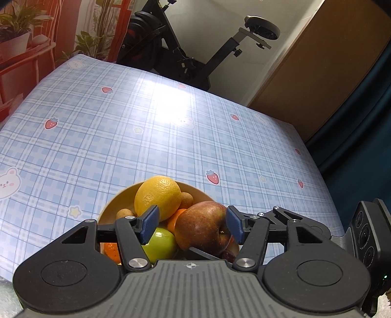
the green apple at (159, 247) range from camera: 7.1in
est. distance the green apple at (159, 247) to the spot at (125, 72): 17.8in
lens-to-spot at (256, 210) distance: 13.0in
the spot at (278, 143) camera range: 20.8in
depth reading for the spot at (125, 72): 17.2in
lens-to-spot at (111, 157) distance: 10.8in
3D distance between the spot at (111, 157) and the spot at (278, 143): 18.9in
